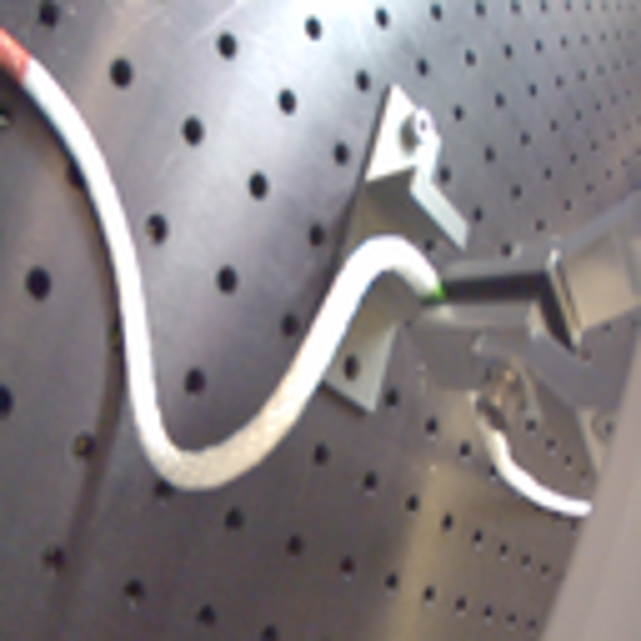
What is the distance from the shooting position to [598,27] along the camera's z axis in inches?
12.14

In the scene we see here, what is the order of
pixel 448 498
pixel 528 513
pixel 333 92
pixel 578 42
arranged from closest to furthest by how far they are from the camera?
1. pixel 333 92
2. pixel 448 498
3. pixel 528 513
4. pixel 578 42

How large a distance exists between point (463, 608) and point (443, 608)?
17mm

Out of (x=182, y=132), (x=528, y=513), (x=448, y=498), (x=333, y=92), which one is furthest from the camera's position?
(x=528, y=513)

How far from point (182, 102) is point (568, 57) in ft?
0.79

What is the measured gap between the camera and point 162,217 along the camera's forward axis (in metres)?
0.14

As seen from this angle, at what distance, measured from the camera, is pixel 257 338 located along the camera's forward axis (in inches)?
6.21

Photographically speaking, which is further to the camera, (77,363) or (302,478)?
(302,478)

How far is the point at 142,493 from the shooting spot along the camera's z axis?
0.446 feet

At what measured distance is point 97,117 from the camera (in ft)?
0.42

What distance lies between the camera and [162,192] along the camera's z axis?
5.47 inches

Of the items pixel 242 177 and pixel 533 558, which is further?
pixel 533 558

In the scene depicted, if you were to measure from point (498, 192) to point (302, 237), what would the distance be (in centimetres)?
11.0

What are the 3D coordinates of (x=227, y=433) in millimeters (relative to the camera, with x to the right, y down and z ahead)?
(-29, 24, 152)

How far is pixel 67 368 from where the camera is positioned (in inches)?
4.87

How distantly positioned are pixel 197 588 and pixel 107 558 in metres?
0.03

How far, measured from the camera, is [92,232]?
0.13 metres

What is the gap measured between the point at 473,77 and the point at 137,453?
181 millimetres

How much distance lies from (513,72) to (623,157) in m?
0.15

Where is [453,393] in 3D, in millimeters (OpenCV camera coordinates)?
(53, 21, 213)

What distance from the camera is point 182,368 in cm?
14.3

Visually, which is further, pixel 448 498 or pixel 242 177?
pixel 448 498

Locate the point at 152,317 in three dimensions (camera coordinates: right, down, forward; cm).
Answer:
(-4.7, -0.1, 13.8)
